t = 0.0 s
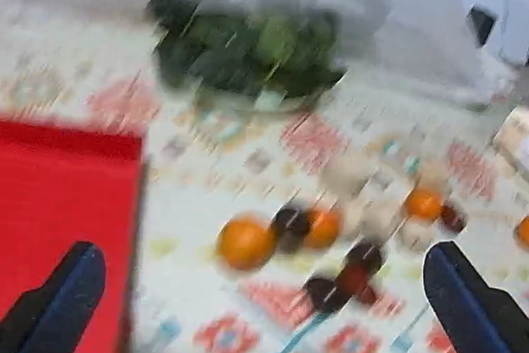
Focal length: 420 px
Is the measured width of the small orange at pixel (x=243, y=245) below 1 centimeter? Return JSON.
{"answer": false}

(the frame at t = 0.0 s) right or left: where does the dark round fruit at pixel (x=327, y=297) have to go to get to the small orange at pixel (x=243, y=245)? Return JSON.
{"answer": "left"}

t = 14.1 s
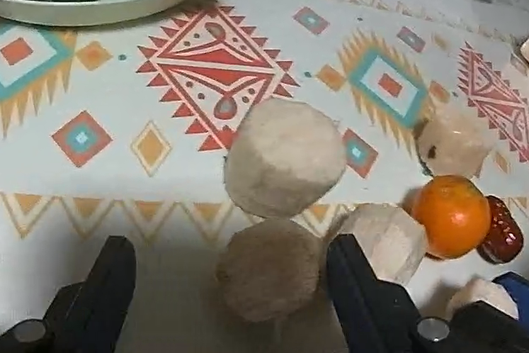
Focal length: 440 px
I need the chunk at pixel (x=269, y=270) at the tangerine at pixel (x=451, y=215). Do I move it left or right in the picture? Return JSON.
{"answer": "right"}

